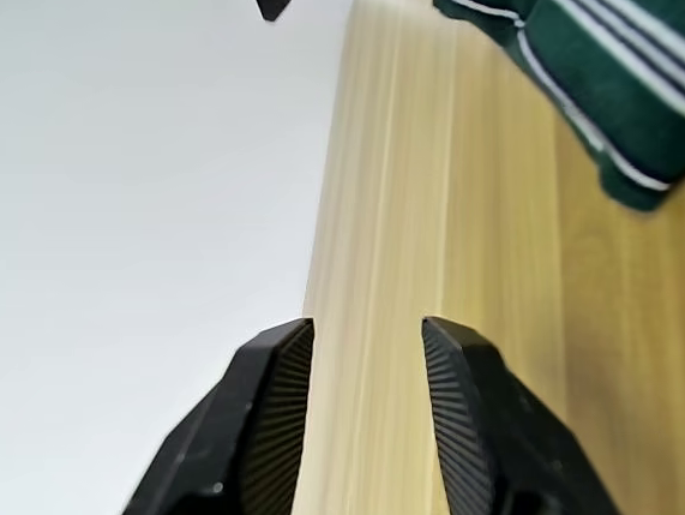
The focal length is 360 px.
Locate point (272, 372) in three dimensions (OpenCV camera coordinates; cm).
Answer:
(-1.3, 2.2, 6.7)

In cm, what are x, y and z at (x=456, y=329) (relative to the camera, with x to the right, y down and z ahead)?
(2.6, 1.6, 8.0)

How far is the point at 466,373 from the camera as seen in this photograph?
65 millimetres

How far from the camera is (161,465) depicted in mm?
55

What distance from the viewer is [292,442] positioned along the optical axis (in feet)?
0.235

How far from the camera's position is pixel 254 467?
0.056 metres

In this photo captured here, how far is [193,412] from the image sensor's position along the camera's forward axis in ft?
0.200

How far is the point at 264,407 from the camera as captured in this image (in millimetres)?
61

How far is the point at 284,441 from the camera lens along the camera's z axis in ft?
0.223

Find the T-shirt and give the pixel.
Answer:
(614,69)

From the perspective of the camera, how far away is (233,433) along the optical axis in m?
0.056
